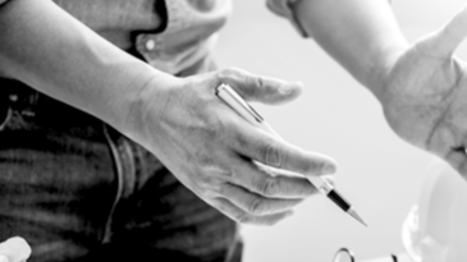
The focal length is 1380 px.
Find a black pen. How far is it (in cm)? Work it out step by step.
Position in the image: (265, 127)
Edges: (216, 87), (365, 224)
Size in pixels = sqrt((365 - 216)**2 + (224 - 87)**2) = 202 px
True size ~ 15.3 cm
Distance from the camera = focal length * true size / size in pixels = 1380 * 15.3 / 202 = 104.5 cm
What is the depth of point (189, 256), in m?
1.478
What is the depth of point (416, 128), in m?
1.307
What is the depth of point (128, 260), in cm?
146.0
